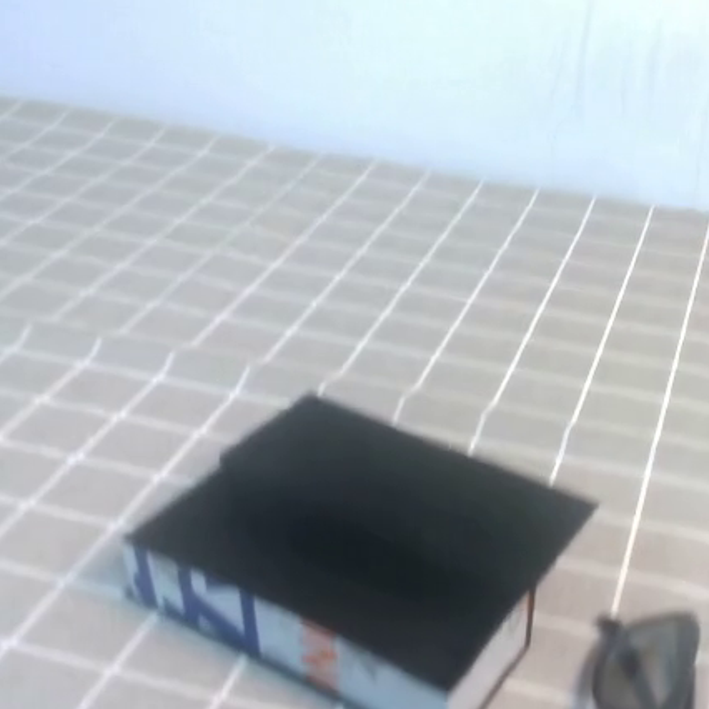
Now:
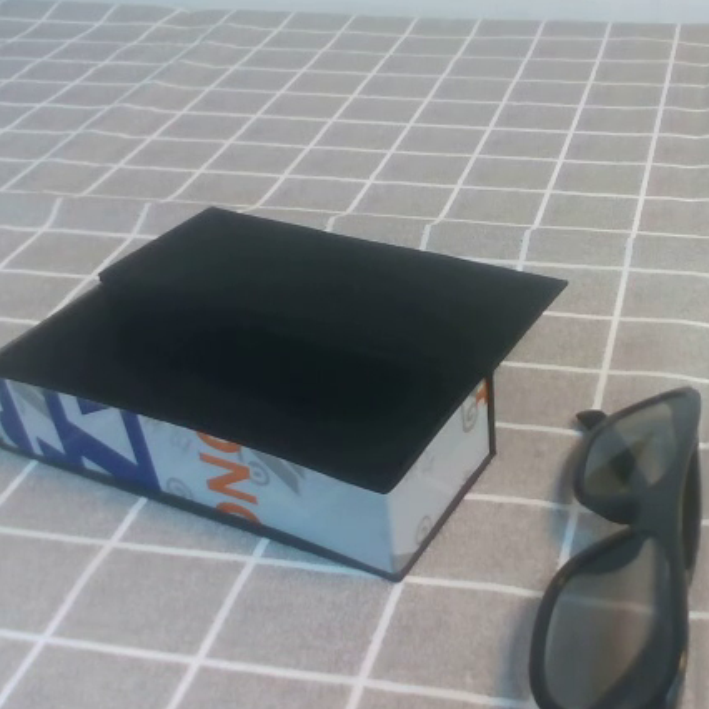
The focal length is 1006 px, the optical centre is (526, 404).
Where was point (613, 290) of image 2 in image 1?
[635, 496]
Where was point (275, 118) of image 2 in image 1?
[355, 280]
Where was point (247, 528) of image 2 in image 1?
[327, 694]
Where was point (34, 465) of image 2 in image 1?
[156, 616]
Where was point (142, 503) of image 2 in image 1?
[243, 662]
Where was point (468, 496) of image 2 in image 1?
[506, 684]
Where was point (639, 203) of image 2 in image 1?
[663, 409]
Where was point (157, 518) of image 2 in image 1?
[255, 677]
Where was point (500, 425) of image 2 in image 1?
[535, 623]
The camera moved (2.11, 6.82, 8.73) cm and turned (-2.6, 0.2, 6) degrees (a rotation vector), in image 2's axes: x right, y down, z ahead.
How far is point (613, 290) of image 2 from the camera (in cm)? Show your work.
Same point in image 1: (635, 496)
Lens distortion: small
Corrected for the turn = (635, 496) rotated by (2.6, -0.2, -6) degrees = (638, 439)
Disparity in y = 439 - 290 = 149 px
Pixels from centre = 439 - 404 = 35 px
Depth = (focal length * move down - pixels from centre * move ahead) / disparity = (1006 * 6.82 - 35 * 8.73) / 149 = (6860.92 - 305.55) / 149 = 6555.37 / 149 = 44.0 cm
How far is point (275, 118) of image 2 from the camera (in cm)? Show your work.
Same point in image 1: (355, 280)
Lens distortion: small
Corrected for the turn = (355, 280) rotated by (2.6, -0.2, -6) degrees = (336, 252)
Disparity in y = 252 - 118 = 134 px
Pixels from centre = 252 - 404 = -152 px
Depth = (focal length * move down - pixels from centre * move ahead) / disparity = (1006 * 6.82 - (-152) * 8.73) / 134 = (6860.92 - (-1326.96)) / 134 = 8187.88 / 134 = 61.1 cm
